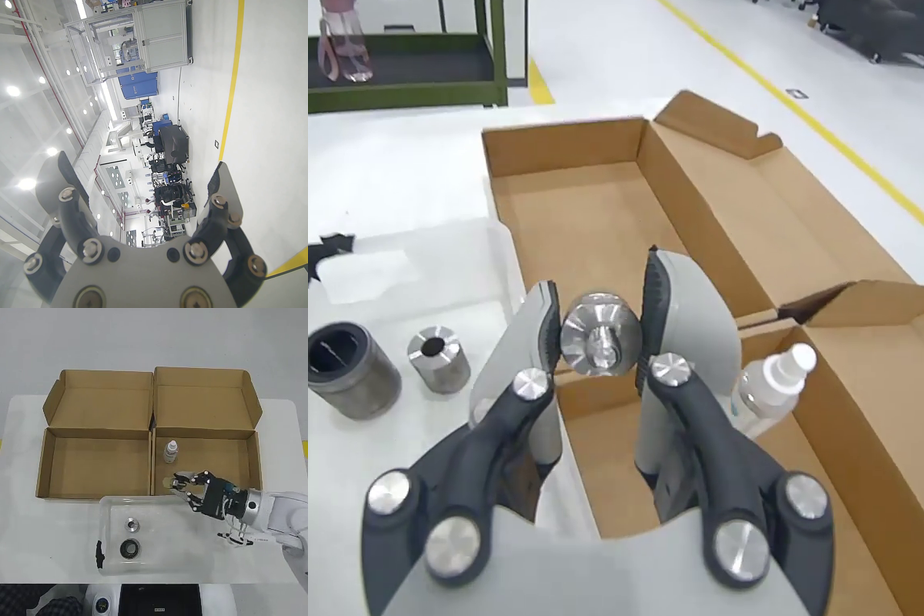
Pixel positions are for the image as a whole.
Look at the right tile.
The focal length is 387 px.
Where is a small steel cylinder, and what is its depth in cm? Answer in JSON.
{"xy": [438, 361], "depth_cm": 29.4}
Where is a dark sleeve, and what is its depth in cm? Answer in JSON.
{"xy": [346, 369], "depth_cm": 26.1}
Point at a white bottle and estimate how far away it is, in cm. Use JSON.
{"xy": [769, 384], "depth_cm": 23.5}
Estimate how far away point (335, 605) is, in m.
0.24
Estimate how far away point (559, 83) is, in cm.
198.2
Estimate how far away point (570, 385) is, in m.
0.28
